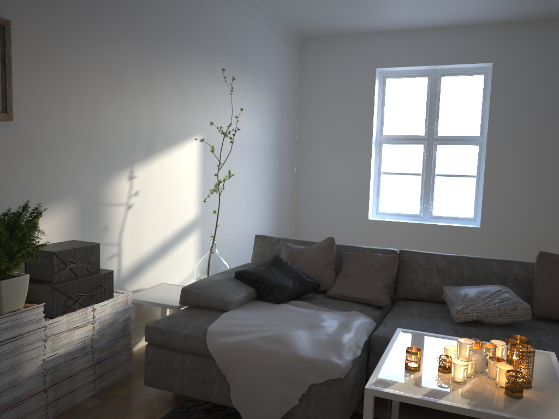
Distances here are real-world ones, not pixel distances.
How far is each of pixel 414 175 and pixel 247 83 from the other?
227 cm

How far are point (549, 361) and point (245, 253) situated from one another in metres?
3.18

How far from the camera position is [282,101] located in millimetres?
5407

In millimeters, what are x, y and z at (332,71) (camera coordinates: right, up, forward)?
(614, 1701, 5639)

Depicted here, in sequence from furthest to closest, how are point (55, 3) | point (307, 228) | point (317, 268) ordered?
1. point (307, 228)
2. point (317, 268)
3. point (55, 3)

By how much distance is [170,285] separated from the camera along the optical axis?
3422 mm

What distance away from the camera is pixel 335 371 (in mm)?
2120

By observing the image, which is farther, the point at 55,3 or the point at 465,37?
the point at 465,37

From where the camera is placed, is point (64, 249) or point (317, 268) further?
point (317, 268)

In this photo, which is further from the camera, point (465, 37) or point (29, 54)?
point (465, 37)

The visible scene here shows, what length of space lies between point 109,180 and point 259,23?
2568 millimetres

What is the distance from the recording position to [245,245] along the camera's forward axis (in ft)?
15.8

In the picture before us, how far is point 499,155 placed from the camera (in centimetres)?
503

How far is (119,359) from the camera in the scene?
2795 mm

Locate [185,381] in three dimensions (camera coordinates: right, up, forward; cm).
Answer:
(-47, -83, 244)

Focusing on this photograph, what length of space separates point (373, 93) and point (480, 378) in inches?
165

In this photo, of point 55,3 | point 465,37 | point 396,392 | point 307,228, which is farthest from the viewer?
point 307,228

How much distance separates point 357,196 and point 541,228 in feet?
6.37

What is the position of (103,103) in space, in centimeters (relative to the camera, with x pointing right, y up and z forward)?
(-105, 68, 290)

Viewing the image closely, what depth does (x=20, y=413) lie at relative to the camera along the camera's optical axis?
2.20m

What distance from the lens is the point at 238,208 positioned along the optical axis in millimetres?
4604

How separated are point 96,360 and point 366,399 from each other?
5.28 feet

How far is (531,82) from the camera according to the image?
16.0 ft
